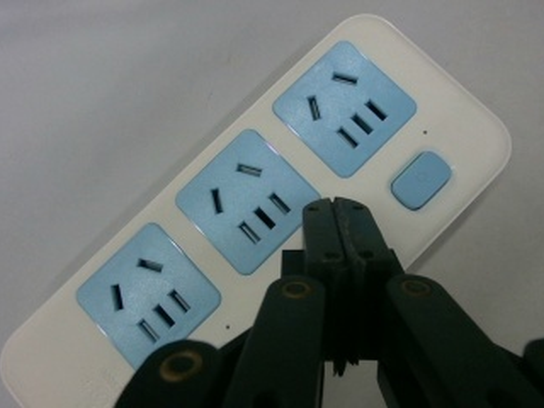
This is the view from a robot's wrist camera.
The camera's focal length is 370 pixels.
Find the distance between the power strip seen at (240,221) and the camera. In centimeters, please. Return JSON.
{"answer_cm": 11.6}
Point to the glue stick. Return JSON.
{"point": null}
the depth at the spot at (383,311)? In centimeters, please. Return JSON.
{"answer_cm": 6.8}
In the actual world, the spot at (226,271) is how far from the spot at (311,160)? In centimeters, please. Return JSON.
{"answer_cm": 4.3}
